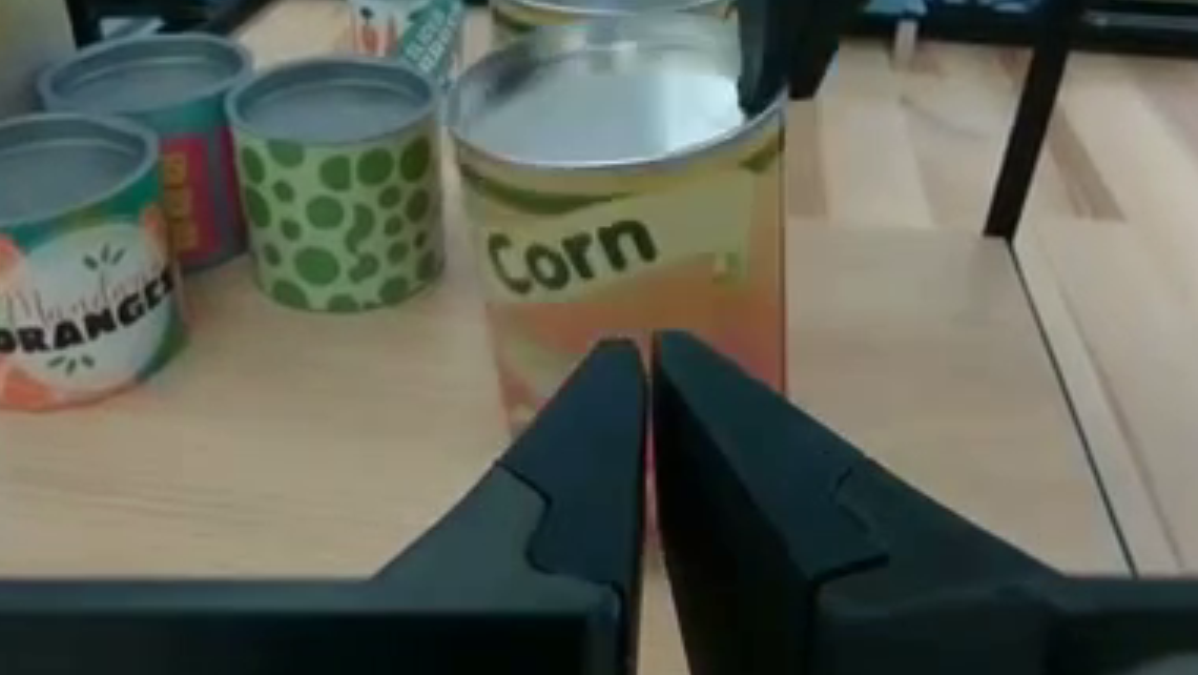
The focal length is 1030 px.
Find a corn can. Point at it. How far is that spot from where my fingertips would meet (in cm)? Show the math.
Where the fingertips would meet: at (640, 381), depth ≈ 11.0 cm
Corn can: at (613, 222), depth ≈ 19.4 cm
Forward = object depth − fingertip depth = 19.4 − 11.0 = 8.4 cm
Right of the fingertips ≈ 0.3 cm
Down from the fingertips ≈ -1.5 cm
Distance = √(forward² + right² + down²) = √(8.4² + 0.3² + (-1.5)²) = 8.5 cm
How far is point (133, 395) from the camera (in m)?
0.28
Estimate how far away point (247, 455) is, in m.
0.26
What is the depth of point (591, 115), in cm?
20.7
